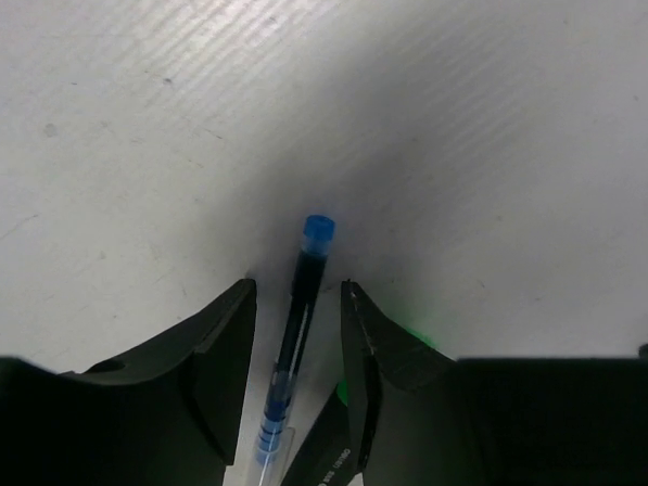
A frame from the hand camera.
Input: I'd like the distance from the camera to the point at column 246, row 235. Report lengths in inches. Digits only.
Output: 5.6
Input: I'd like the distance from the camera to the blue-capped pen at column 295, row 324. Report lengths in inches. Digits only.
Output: 6.0
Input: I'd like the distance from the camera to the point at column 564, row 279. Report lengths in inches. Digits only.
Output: 5.9
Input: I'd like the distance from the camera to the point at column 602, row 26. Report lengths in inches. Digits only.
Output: 4.6
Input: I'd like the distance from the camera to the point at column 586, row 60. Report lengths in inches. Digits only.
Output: 4.7
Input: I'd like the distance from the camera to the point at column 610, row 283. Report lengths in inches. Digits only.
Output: 5.9
